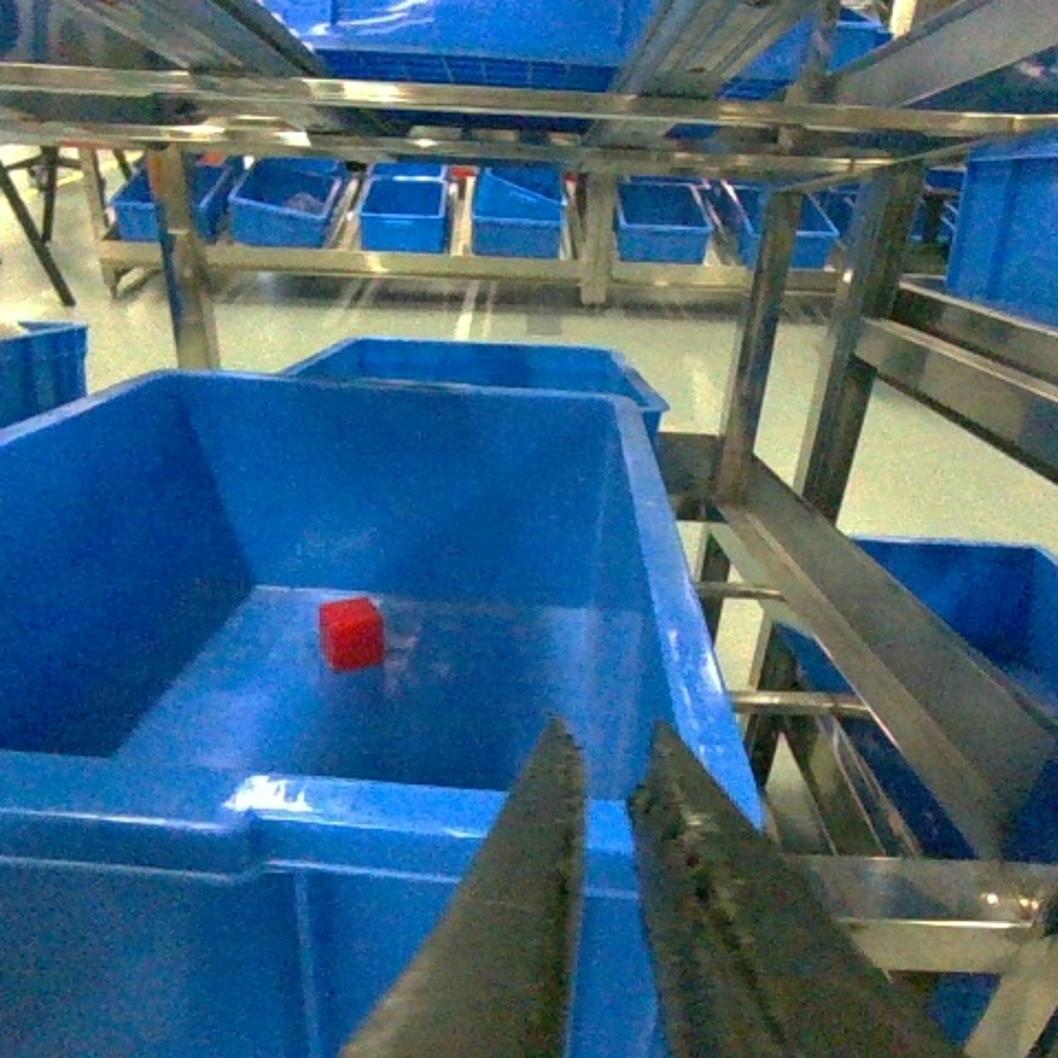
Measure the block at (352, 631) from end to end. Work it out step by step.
True size ~ 4.9 cm
Endpoints: (352, 598), (352, 671)
Size in pixels = 671 - 598 = 73 px
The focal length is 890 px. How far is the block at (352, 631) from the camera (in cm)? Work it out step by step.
Distance = focal length * true size / size in pixels = 890 * 4.9 / 73 = 59.7 cm
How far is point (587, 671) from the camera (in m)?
0.605
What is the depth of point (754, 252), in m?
0.975
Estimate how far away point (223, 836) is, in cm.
19.3
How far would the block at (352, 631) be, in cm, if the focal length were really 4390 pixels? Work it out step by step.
Distance = focal length * true size / size in pixels = 4390 * 4.9 / 73 = 294.7 cm
